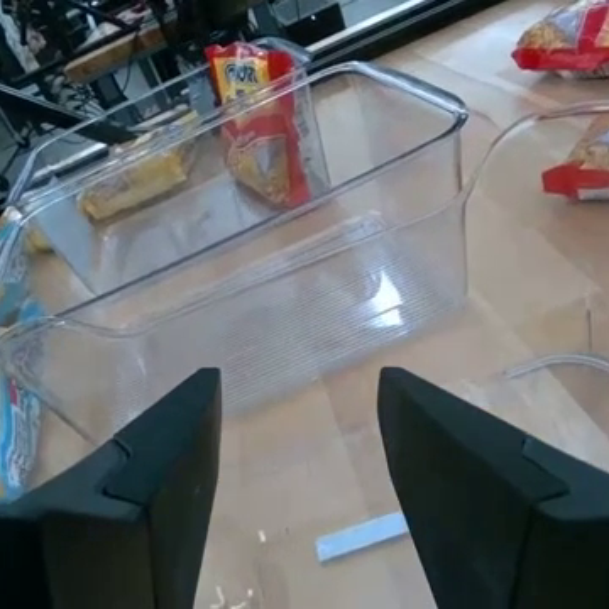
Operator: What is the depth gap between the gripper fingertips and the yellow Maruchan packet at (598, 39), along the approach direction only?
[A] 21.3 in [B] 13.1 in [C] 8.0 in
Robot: [B]
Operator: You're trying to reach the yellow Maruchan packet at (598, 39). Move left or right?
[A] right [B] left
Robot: [A]
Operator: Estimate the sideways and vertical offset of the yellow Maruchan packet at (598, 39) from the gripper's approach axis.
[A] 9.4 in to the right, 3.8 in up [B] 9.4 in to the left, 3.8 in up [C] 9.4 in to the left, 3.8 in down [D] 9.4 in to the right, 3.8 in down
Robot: [A]
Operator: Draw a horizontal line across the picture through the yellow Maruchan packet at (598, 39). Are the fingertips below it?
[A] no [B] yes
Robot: [B]
